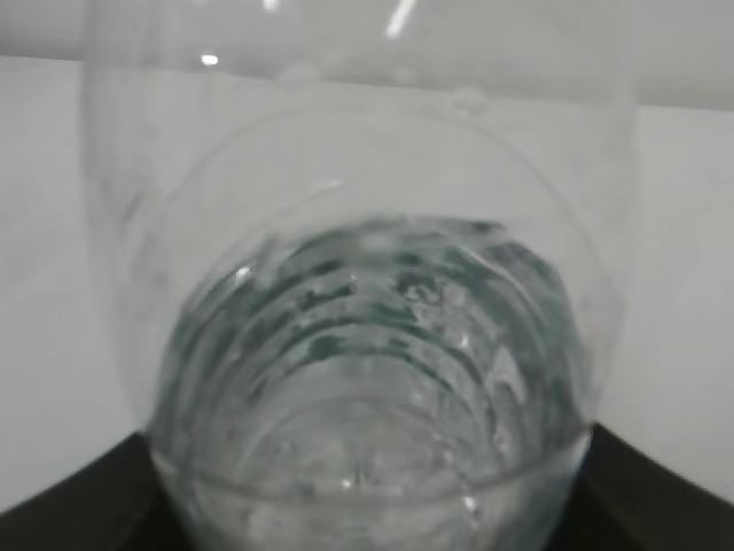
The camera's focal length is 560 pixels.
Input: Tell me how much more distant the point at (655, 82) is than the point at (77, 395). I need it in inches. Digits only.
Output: 4.6
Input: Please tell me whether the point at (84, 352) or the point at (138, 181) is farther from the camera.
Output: point at (138, 181)
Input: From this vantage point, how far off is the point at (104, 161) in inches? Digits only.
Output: 15.2
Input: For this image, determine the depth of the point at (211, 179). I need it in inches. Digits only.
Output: 13.3
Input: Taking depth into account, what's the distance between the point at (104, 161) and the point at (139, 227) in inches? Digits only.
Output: 4.3
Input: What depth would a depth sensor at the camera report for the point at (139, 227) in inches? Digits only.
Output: 12.0
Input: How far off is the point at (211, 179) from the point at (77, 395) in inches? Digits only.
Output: 6.3
